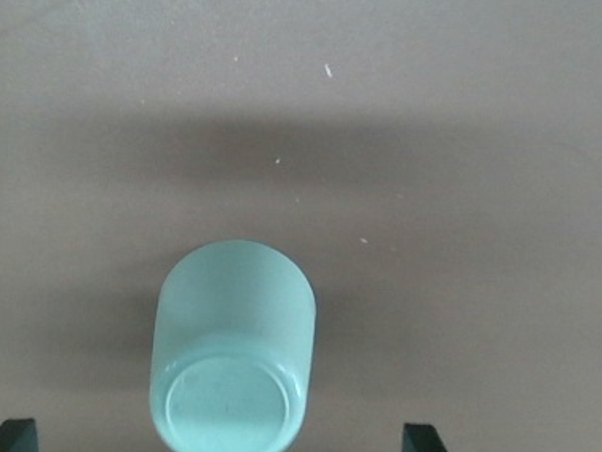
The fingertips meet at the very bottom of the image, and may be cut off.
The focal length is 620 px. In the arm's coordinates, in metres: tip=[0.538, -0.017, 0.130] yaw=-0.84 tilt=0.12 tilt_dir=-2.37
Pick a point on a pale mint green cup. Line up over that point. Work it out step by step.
Pale mint green cup: pixel (237, 307)
Where the gripper would land: (233, 352)
Error right in the picture ≈ 0.000 m
Error up in the picture ≈ 0.005 m
Picture right, in the arm's axes = (cos(yaw), sin(yaw)) = (cos(-0.84), sin(-0.84)) = (0.667, -0.745)
Picture up, in the arm's axes = (-sin(yaw), cos(yaw)) = (0.745, 0.667)
Move = error right * picture right + error up * picture up = 0.000 * (0.667, -0.745) + 0.005 * (0.745, 0.667) = (0.004, 0.003) m
Goal = tip + move = (0.538, -0.017) + (0.004, 0.003) = (0.542, -0.014) m
Length of the move = sqrt(0.004^2 + 0.003^2) = 0.005 m
Already lined up (within 0.02 m)? 0.005 < 0.02, so yes
